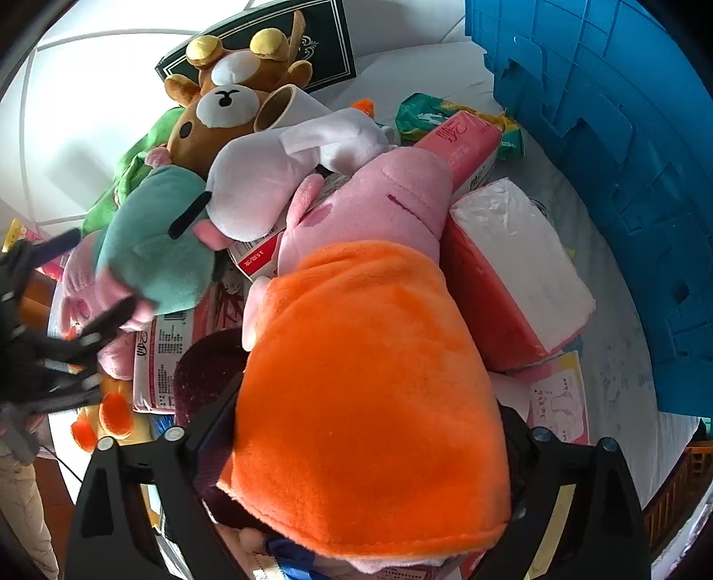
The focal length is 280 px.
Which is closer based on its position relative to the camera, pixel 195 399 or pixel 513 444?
pixel 513 444

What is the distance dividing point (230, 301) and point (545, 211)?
282 millimetres

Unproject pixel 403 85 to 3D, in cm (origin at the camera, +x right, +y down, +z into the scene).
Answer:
(7.4, -33.9, 32.9)

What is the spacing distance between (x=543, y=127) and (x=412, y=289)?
0.32 metres

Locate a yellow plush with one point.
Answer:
(106, 415)

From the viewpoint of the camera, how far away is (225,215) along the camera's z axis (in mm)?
140

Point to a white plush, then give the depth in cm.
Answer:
[267, 178], 14.0 cm

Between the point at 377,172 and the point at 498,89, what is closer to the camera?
the point at 377,172

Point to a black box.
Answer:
[327,35]

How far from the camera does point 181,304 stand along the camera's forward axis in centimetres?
16.0

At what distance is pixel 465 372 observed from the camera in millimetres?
74

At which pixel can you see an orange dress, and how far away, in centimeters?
(366, 383), 6.9 centimeters

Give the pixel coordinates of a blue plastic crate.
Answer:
(614, 169)

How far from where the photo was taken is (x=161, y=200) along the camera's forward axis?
13.2 cm

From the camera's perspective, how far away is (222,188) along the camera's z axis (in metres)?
0.13

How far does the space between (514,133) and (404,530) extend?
0.34m

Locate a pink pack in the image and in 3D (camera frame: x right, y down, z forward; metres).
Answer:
(463, 138), at (0.084, -0.128, 0.177)

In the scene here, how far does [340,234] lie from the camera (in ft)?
0.39

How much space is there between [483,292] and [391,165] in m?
0.08

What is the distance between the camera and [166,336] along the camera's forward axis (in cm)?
17.1

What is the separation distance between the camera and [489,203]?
122 millimetres

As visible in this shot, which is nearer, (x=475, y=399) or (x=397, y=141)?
(x=475, y=399)

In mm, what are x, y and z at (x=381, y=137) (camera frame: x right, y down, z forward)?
(15, -104, 152)
